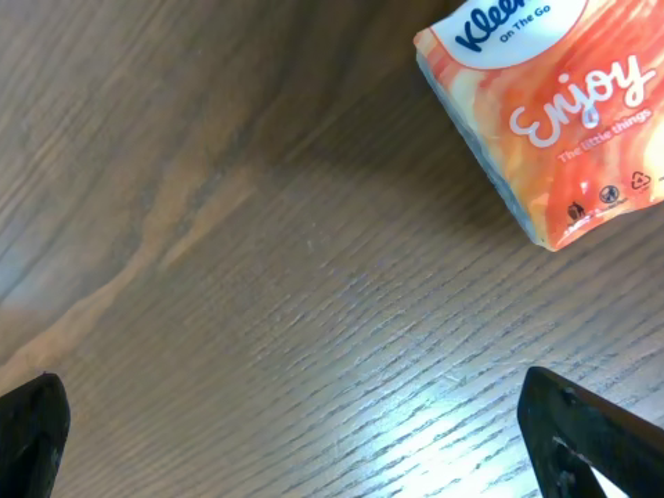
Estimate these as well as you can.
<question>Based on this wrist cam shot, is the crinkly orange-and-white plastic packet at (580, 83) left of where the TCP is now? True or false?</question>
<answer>False</answer>
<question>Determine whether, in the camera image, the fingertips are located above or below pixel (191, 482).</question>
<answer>The fingertips appear above pixel (191, 482) in the camera image.</answer>
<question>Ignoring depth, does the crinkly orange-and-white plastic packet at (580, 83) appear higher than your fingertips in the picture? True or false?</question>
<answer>True.</answer>
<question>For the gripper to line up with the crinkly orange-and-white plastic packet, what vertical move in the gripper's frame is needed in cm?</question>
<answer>Just 6.2 cm up.</answer>
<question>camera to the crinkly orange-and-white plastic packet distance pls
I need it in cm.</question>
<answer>11.0 cm or so.</answer>
